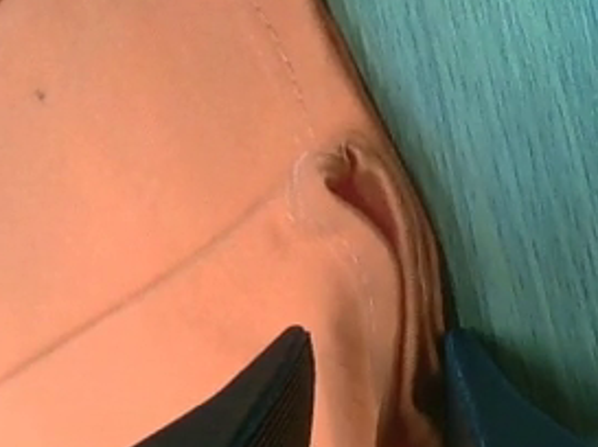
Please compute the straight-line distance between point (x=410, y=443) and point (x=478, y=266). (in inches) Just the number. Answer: 1.4
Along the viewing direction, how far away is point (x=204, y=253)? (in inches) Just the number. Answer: 7.5
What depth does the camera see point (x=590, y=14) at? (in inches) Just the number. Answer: 4.9
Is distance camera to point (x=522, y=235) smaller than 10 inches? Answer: Yes
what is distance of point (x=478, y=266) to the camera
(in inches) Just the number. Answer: 5.7
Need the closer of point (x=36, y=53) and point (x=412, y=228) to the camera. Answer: point (x=412, y=228)
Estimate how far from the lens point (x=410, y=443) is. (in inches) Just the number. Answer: 6.0
